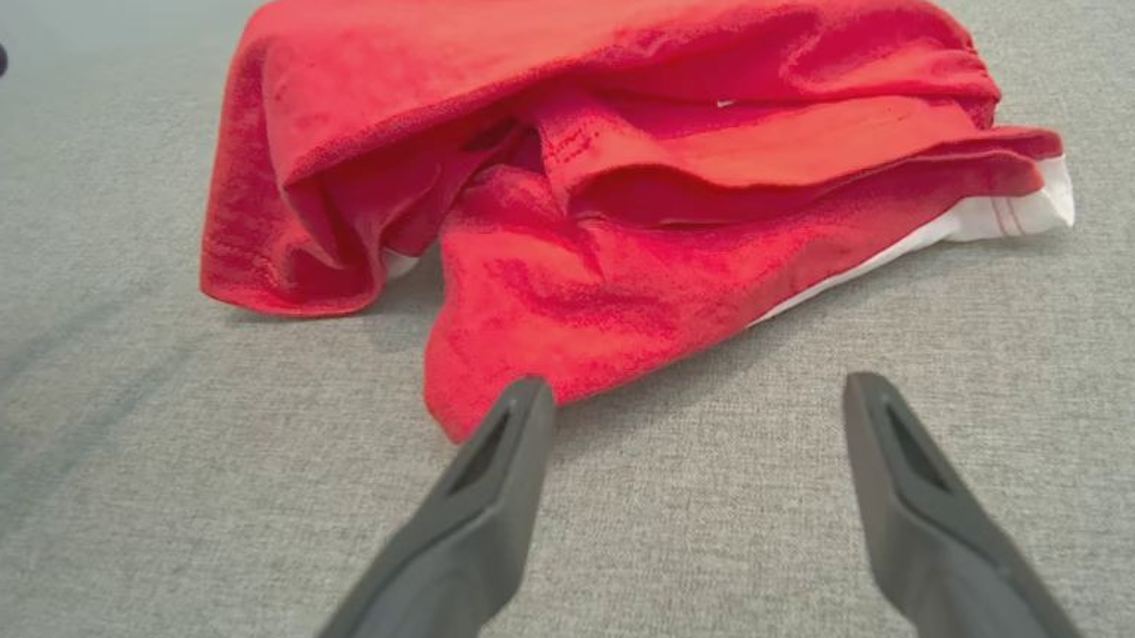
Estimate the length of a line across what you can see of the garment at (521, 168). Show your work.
Real size ≈ 24.2 cm
Endpoints: (201, 278), (955, 19)
Size in pixels = √((955 − 201)² + (278 − 19)²) = 797 px
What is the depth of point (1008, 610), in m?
0.070
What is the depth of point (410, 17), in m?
0.194
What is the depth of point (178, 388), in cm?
22.8
